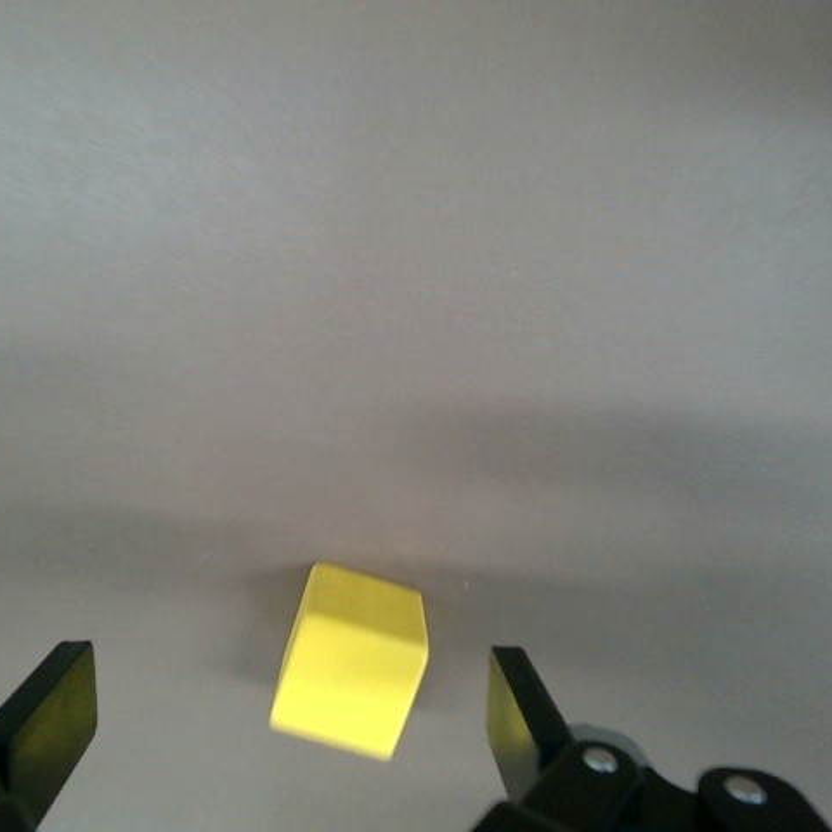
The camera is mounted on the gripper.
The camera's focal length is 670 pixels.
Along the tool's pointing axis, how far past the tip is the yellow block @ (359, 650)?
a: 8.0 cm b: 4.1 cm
a
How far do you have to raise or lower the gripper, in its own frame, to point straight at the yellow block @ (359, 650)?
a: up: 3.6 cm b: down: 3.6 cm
b
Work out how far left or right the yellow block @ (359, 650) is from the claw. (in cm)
right: 1.8 cm
